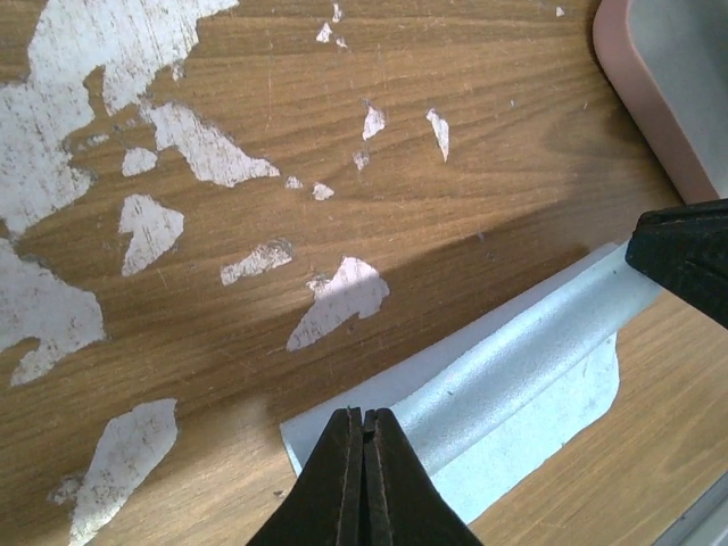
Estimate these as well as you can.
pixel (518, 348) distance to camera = 12.2 centimetres.
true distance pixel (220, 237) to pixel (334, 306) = 3.6 centimetres.
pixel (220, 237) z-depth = 10.9 centimetres.
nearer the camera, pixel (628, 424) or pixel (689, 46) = Pixel (689, 46).
